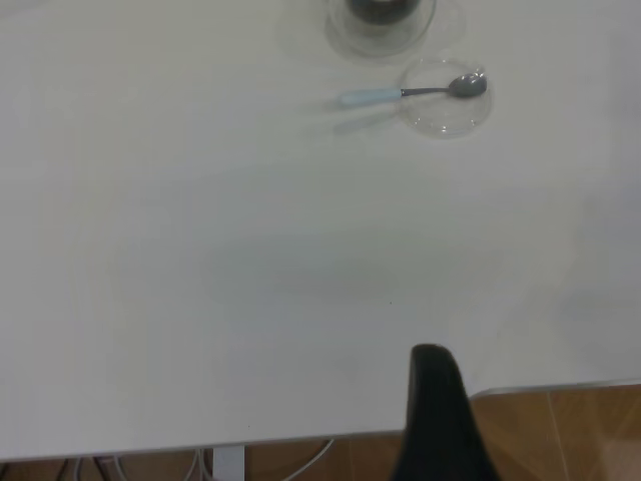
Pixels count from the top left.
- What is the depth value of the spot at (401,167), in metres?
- 0.545 metres
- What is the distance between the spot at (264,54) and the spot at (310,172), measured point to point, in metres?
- 0.142 metres
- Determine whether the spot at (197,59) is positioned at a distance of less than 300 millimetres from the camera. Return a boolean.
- false
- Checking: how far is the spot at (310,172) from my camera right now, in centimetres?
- 54.6 centimetres
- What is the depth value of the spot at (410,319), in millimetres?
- 487 millimetres
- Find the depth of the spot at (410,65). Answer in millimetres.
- 590 millimetres
